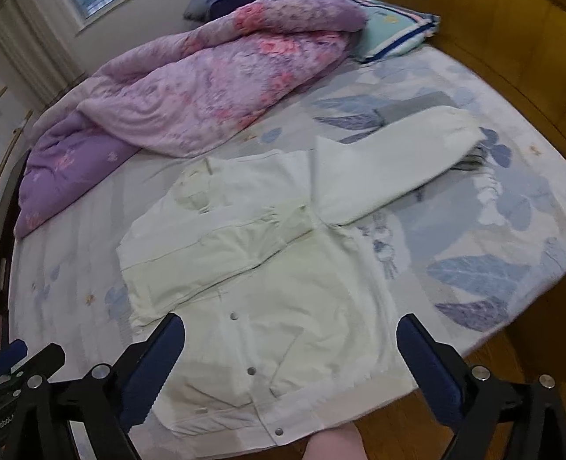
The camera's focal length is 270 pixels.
distance from camera to the surface at (207, 300): 52.1cm.
depth reading for the surface at (460, 95): 63.0cm.
front-most of the surface at (174, 166), the surface at (227, 374): The surface at (227, 374).
distance camera to the surface at (313, 366): 42.0cm.
